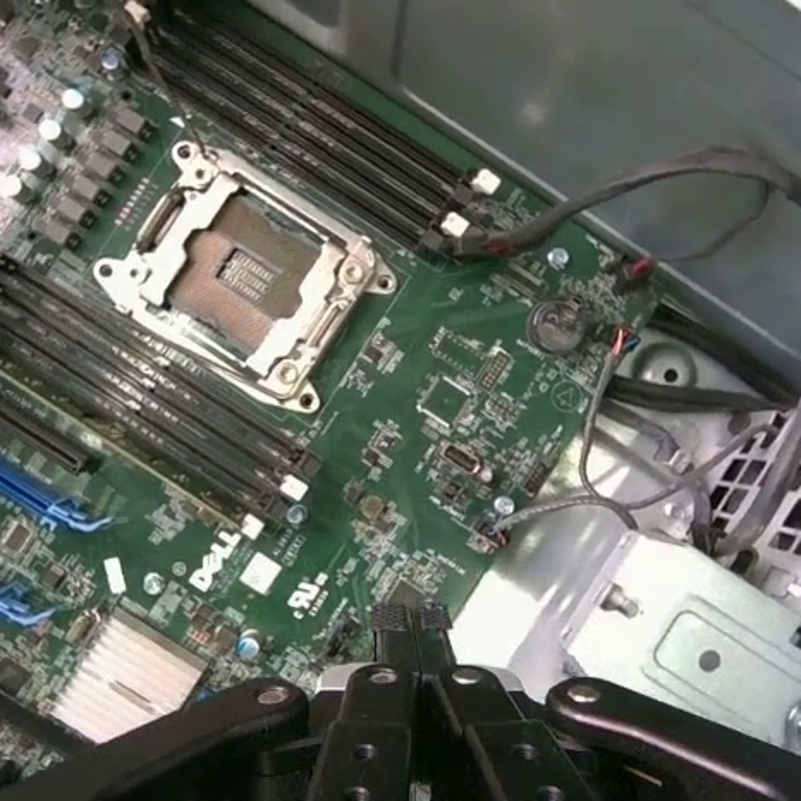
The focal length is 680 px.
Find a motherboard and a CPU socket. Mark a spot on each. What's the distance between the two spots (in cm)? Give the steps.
Motherboard: pixel (183, 404), depth ≈ 26.1 cm
CPU socket: pixel (239, 274), depth ≈ 26.6 cm
Difference across the image ≈ 5.6 cm
Depth difference = 26.6 − 26.1 = 0.5 cm
Straight-line distance = √(difference across the image² + depth difference²) = √(5.6² + 0.5²) = 5.6 cm
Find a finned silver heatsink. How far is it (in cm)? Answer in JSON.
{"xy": [133, 678], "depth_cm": 25.5}
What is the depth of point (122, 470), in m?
0.27
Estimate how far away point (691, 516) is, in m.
0.28
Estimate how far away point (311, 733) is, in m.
0.10
